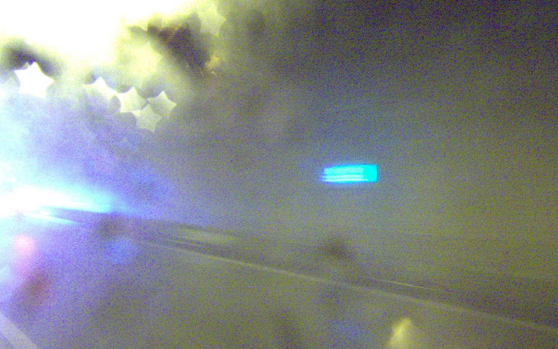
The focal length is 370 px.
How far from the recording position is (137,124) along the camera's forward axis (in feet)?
39.0

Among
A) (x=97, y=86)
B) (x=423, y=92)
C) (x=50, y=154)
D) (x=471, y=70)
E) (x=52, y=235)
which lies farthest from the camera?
(x=50, y=154)

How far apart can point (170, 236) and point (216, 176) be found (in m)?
2.64

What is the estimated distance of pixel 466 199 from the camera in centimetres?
555

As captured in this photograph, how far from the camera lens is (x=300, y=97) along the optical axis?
7.53 meters

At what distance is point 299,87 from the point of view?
7.53m

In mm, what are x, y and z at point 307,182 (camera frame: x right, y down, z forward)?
(579, 168, 7511)

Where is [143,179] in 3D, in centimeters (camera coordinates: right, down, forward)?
(-442, 17, 1191)

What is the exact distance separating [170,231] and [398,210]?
270 inches

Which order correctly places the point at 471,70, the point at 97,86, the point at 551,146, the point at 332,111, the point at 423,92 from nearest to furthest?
the point at 551,146
the point at 471,70
the point at 423,92
the point at 332,111
the point at 97,86

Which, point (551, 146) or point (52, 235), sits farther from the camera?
point (52, 235)

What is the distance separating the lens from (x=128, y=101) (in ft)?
39.3

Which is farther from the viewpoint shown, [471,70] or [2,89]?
[2,89]

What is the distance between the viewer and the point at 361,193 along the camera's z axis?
6723mm

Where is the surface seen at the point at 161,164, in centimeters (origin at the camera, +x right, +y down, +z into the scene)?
(-363, -28, 1129)

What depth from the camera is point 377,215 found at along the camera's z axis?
21.0 feet

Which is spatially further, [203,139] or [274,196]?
[203,139]

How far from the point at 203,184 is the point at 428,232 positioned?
19.5 feet

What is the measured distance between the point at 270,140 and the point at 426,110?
3425mm

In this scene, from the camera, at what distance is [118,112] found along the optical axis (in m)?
12.6

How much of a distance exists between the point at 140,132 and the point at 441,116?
9.42m

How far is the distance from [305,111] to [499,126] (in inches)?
136

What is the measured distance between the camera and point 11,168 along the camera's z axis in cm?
2416
